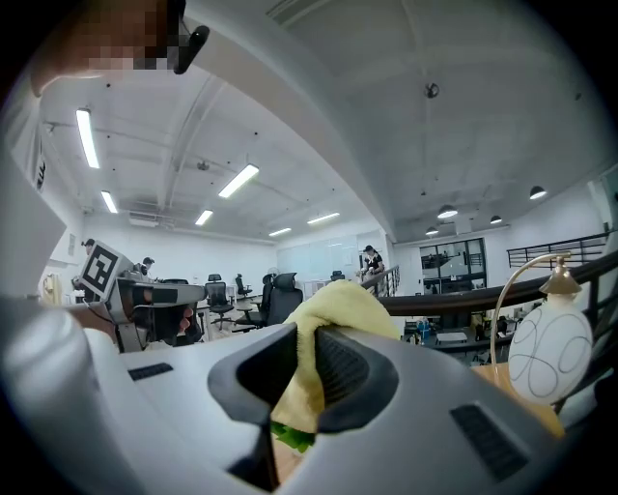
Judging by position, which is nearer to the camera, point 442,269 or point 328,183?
point 328,183

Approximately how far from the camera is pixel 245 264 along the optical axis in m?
5.79

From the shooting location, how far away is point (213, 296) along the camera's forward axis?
9.818 ft

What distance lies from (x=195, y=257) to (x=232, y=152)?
383.4cm

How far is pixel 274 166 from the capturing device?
3162 millimetres

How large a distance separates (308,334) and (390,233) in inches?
206.95

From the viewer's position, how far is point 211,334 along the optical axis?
1704 mm

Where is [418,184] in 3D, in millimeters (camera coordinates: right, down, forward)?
(3272, -1977, 3507)

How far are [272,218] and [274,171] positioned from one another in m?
2.95

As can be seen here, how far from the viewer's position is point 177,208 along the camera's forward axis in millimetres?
3961

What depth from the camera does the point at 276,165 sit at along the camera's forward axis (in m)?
3.15

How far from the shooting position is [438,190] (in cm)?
364.7

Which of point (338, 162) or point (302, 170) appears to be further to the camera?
point (302, 170)

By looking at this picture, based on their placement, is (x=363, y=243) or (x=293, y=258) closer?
(x=363, y=243)

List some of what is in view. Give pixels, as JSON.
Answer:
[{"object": "green leaf", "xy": [291, 436]}, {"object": "cloth", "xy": [333, 301]}]

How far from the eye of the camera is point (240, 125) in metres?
1.90

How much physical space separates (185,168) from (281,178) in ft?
7.86

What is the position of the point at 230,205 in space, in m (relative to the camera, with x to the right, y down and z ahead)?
(-2.733, -1.587, 4.638)
